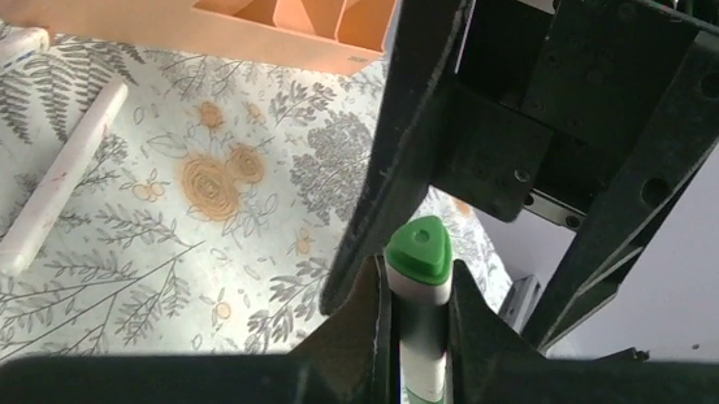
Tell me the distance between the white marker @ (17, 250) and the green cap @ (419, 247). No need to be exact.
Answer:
Straight line: 20 cm.
